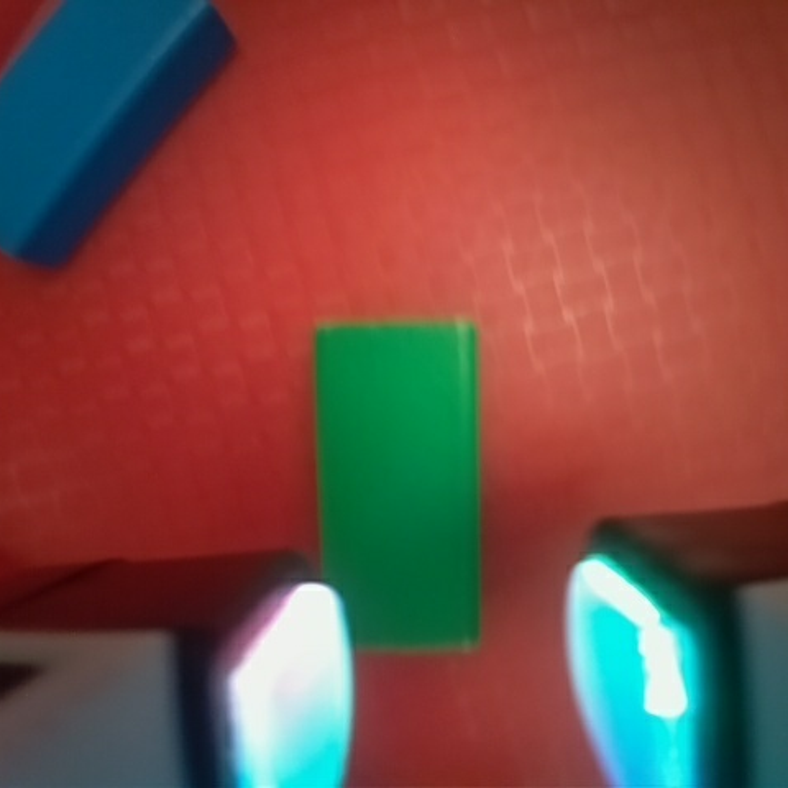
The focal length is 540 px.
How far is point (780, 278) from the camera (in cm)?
11.3
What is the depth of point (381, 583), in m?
0.106
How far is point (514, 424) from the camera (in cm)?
11.4
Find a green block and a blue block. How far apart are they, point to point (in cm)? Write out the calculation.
Green block: pixel (398, 478), depth ~ 10.5 cm
Blue block: pixel (86, 123), depth ~ 9.8 cm
Difference across the image ~ 9.1 cm
Depth difference = 10.5 - 9.8 = 0.7 cm
Straight-line distance = sqrt(difference across the image**2 + depth difference**2) = sqrt(9.1**2 + 0.7**2) = 9.1 cm
